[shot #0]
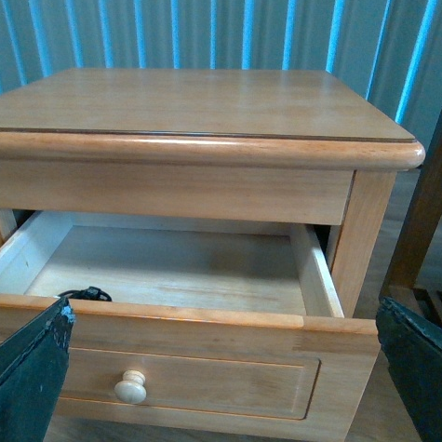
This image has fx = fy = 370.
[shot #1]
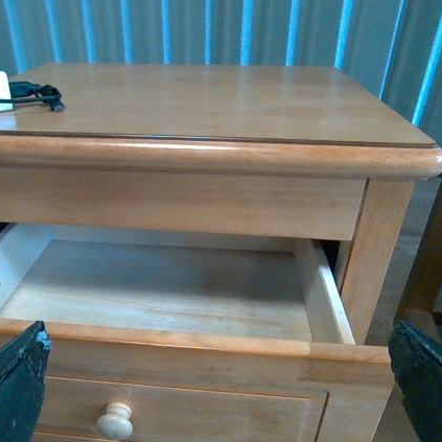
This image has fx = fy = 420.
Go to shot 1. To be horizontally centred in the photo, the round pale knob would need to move right.
